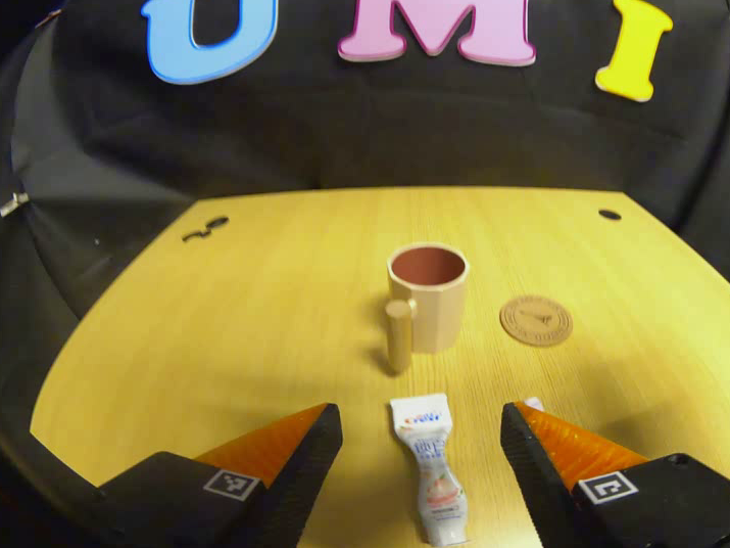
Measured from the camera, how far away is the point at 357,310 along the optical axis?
1.270ft

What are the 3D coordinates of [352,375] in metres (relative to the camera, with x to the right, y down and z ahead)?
(-0.015, 0.113, 0.308)

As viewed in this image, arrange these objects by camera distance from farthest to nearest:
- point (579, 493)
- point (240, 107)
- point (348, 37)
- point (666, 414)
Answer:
point (240, 107), point (348, 37), point (666, 414), point (579, 493)

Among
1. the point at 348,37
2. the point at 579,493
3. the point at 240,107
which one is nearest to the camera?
the point at 579,493

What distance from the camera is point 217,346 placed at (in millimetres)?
353

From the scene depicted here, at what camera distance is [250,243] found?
0.545m

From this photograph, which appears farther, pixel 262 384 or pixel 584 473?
pixel 262 384

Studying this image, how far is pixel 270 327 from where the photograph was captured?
1.230ft

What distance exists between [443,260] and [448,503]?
251 mm

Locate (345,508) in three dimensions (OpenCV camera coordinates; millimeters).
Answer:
(-27, 206, 193)

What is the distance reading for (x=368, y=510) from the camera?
0.190 metres

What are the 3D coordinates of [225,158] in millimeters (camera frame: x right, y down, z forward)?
(-320, -278, 637)

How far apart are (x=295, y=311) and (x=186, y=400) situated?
7.20 inches

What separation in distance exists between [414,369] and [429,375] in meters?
0.017

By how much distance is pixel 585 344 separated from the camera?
295 millimetres

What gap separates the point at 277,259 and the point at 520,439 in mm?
451

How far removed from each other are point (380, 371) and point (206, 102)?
2.113 feet

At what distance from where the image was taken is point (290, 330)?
14.48 inches

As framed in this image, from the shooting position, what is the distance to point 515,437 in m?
0.109

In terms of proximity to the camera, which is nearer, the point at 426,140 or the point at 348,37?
the point at 348,37

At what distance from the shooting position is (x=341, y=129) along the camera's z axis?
582 mm

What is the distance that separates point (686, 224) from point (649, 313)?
23.50 inches

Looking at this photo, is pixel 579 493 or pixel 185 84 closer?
pixel 579 493
